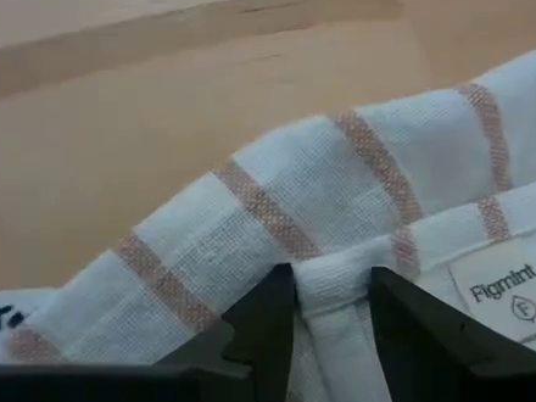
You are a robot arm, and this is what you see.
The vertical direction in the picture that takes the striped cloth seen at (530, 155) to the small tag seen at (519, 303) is down.
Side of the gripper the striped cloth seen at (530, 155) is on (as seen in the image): right
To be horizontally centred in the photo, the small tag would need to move left.
